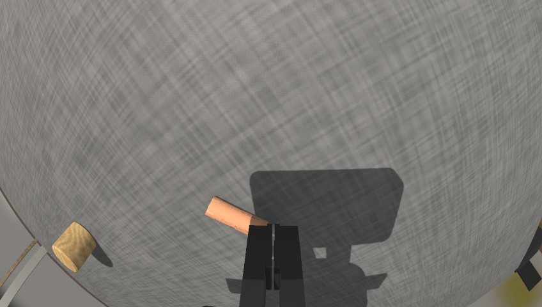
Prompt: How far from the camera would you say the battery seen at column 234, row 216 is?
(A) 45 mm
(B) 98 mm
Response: B

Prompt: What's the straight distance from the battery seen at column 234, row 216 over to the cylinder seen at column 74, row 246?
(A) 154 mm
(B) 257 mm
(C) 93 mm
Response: A

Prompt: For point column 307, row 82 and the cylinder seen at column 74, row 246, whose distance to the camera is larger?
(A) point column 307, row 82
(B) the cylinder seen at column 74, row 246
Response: B

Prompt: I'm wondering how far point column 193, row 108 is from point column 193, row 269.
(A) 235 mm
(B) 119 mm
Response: B

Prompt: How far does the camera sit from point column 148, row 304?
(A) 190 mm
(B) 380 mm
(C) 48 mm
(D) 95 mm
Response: A

